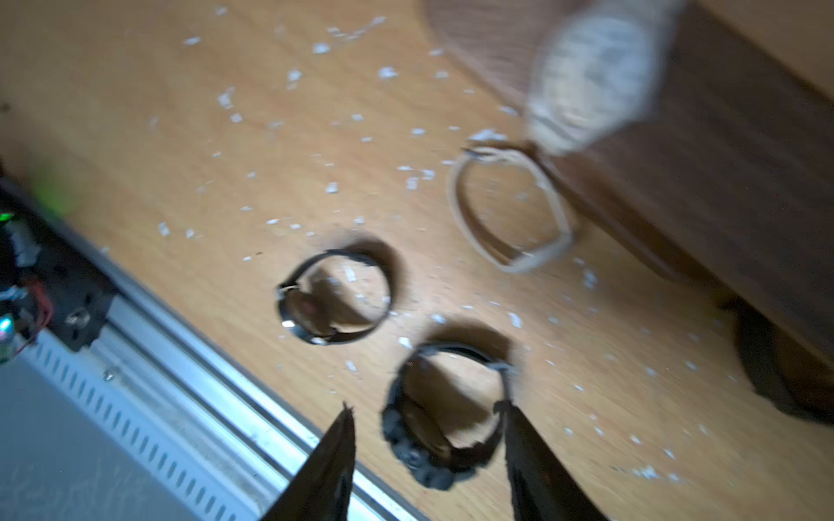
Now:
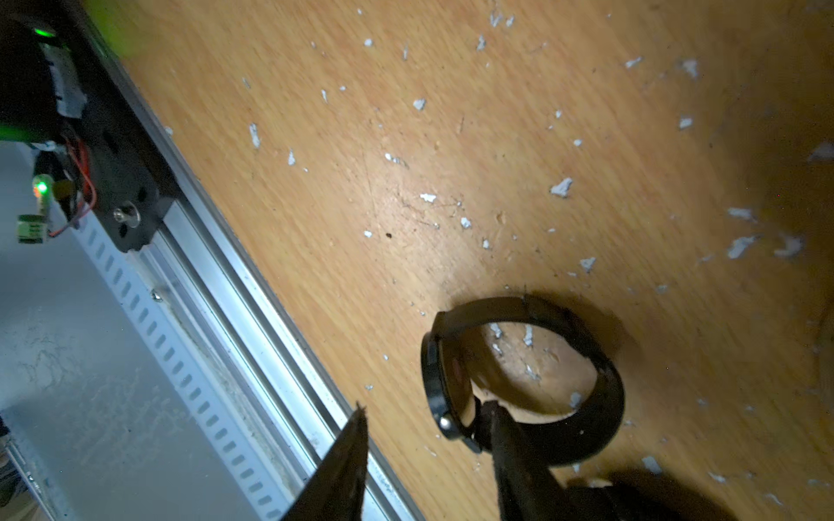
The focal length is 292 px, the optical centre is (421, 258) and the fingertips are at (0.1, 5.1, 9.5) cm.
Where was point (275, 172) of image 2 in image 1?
[182, 245]
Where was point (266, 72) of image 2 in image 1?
[164, 189]
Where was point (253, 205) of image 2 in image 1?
[172, 274]
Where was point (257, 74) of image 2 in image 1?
[159, 191]
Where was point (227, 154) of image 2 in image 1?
[147, 248]
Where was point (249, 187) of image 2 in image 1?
[167, 263]
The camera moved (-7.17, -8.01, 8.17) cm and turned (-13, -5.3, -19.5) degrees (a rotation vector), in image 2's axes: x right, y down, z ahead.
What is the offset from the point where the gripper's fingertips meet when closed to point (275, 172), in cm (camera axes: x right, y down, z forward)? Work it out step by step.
In image 1: (182, 245)
Lens distortion: small, but non-square pixels can throw off triangulation
Estimated depth ≈ 15.4 cm
Right of the camera ≈ -7.7 cm
Down from the camera ≈ -4.2 cm
Offset = (right, down, depth) − fingertips = (-7.7, -4.2, 15.4) − (0.1, 5.1, 9.5) = (-7.8, -9.3, 5.9) cm
If I closed now, would that point be between the fingertips? no
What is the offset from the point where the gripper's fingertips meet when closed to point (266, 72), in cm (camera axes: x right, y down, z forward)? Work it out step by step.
In image 1: (164, 189)
Lens distortion: small, but non-square pixels can throw off triangulation
Estimated depth ≈ 14.3 cm
Right of the camera ≈ -7.6 cm
Down from the camera ≈ -8.5 cm
Offset = (right, down, depth) − fingertips = (-7.6, -8.5, 14.3) − (0.1, 5.1, 9.5) = (-7.7, -13.6, 4.8) cm
If I closed now, would that point be between the fingertips? no
